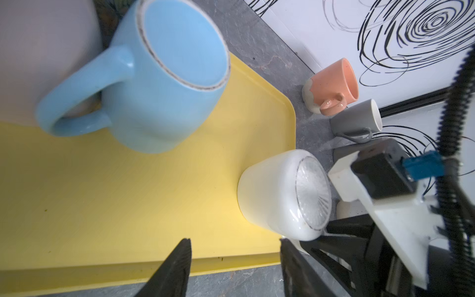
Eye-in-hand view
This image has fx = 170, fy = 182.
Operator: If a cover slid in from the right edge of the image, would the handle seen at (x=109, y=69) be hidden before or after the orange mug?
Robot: After
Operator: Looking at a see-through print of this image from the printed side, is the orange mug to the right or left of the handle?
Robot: Right
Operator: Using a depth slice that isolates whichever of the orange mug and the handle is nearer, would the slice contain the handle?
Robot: Yes
